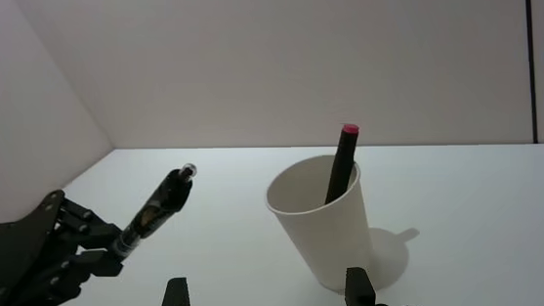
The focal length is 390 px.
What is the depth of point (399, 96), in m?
0.507
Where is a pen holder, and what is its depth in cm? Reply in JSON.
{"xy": [330, 234], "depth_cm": 34.7}
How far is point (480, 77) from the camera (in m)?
0.437
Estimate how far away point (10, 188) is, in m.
0.836
